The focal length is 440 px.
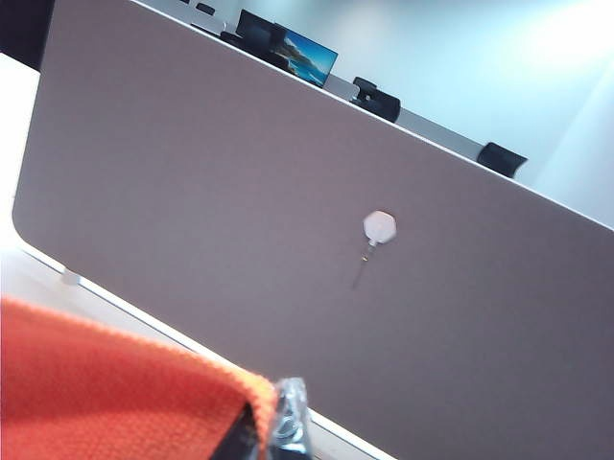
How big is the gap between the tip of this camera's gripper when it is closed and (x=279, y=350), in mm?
408

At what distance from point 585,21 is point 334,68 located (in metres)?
2.03

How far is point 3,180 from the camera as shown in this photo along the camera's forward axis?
0.70 metres

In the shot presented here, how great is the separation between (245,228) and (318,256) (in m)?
0.09

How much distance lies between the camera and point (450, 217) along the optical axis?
0.40m

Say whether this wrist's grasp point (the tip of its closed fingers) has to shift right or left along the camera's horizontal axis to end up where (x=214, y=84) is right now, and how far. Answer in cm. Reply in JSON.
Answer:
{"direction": "left", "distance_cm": 8.8}

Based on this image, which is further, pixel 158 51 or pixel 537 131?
pixel 537 131

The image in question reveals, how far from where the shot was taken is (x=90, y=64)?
46.3 cm

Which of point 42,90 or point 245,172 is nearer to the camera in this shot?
point 245,172

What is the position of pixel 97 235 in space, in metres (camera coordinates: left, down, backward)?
(0.254, 0.008, -0.516)

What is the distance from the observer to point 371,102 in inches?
100.95

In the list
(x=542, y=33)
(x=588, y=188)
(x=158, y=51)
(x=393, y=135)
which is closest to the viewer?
(x=393, y=135)

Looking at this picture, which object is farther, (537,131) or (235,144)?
(537,131)

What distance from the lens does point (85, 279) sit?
56.6cm

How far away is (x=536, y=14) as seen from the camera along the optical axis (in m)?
3.44

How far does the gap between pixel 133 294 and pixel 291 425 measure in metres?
0.49

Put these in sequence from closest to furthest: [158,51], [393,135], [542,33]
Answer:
[393,135], [158,51], [542,33]

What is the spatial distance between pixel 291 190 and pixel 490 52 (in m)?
3.76

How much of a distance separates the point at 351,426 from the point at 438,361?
0.13 metres

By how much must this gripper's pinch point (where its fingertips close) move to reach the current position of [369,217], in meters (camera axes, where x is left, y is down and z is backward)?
(-0.065, -0.048, -0.328)

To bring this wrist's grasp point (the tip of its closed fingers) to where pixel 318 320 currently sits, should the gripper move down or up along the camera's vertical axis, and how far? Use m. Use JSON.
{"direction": "down", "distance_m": 0.062}

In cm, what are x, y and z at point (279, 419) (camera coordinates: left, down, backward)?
(0.6, 3.8, -8.6)

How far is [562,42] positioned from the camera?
343.9 centimetres

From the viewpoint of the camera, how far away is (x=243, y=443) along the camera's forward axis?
8.1cm

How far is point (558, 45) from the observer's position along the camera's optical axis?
3.45m

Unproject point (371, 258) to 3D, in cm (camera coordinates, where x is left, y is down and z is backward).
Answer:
(-5.9, 3.0, -43.4)

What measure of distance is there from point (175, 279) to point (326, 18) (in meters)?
4.16
